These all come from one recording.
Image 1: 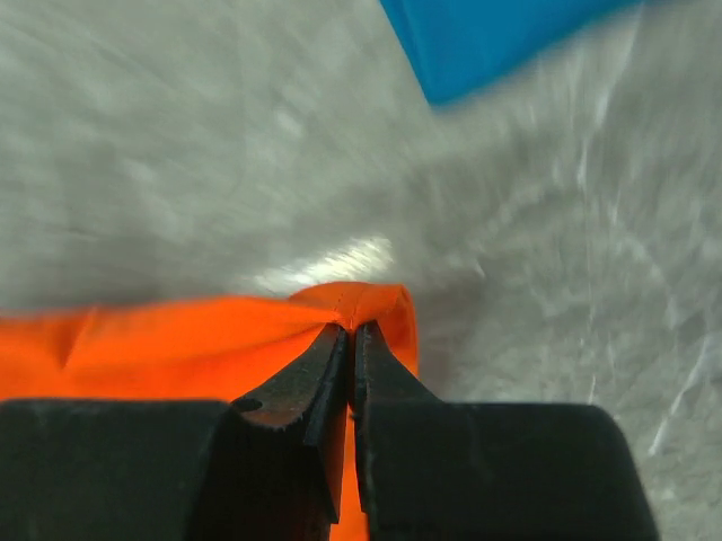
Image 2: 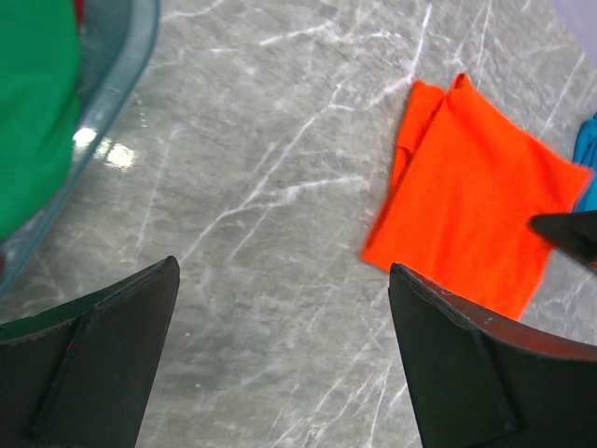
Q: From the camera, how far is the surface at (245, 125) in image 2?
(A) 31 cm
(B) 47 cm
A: A
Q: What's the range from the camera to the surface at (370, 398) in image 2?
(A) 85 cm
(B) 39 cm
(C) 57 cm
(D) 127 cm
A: B
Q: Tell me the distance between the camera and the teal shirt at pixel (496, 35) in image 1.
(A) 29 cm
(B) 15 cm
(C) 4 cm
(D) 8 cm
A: A
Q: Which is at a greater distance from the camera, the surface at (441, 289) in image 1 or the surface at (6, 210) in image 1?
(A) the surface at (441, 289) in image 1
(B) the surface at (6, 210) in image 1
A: B
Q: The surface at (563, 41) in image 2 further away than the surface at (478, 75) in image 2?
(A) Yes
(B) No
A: A
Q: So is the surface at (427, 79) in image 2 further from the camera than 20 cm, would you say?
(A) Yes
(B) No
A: A
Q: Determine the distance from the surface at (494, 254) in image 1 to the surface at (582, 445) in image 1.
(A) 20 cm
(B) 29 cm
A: B
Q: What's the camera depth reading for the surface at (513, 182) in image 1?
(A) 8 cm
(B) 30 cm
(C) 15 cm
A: B
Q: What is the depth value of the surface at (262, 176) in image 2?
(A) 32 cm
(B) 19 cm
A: A
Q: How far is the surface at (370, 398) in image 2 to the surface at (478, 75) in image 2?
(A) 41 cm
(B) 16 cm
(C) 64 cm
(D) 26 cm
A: A
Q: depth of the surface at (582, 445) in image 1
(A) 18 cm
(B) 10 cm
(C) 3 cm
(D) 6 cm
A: C
